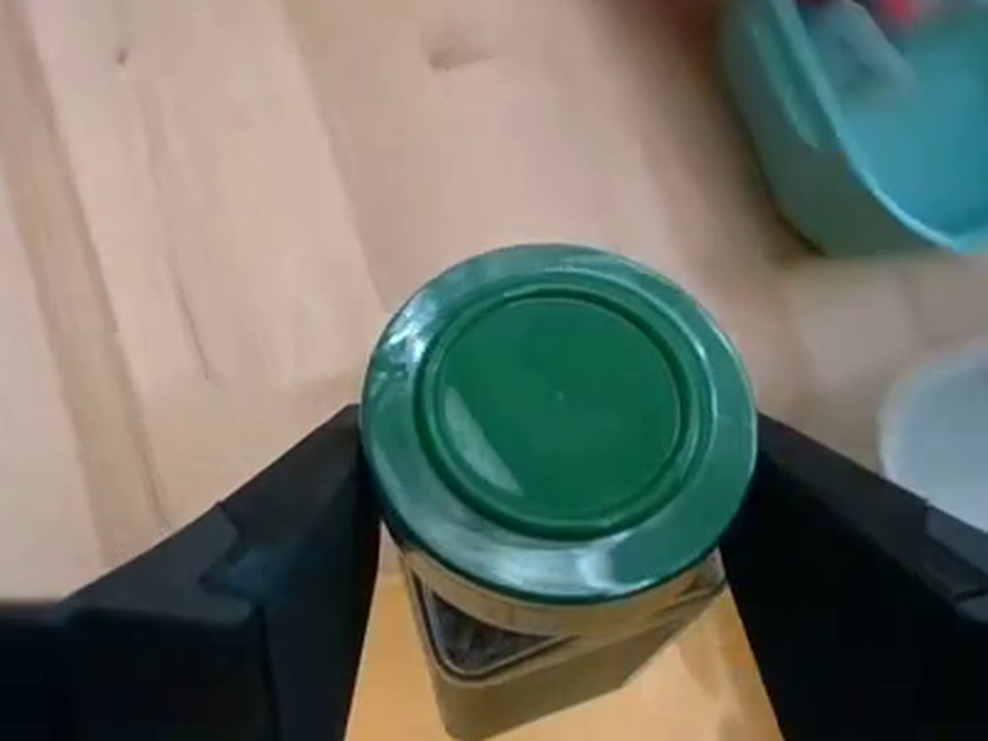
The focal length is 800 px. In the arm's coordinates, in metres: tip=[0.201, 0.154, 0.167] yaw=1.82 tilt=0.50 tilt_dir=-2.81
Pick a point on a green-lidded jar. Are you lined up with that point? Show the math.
Green-lidded jar: at (556, 438)
Where the gripper would land: (556, 438)
Error right in the image ≈ -0.001 m
Error up in the image ≈ 0.000 m
Image right, in the arm's axes = (cos(yaw), sin(yaw)) = (cos(1.82), sin(1.82)) = (-0.247, 0.969)
Image up, in the arm's axes = (-sin(yaw), cos(yaw)) = (-0.969, -0.247)
Move = error right * image right + error up * image up = -0.001 * (-0.247, 0.969) + 0.000 * (-0.969, -0.247) = (0.000, -0.001) m
Goal = tip + move = (0.201, 0.154) + (0.000, -0.001) = (0.201, 0.153) m
Length of the move = sqrt(0.000^2 + (-0.001)^2) = 0.001 m
Lined up (within 0.02 m)? 0.001 < 0.02, so yes
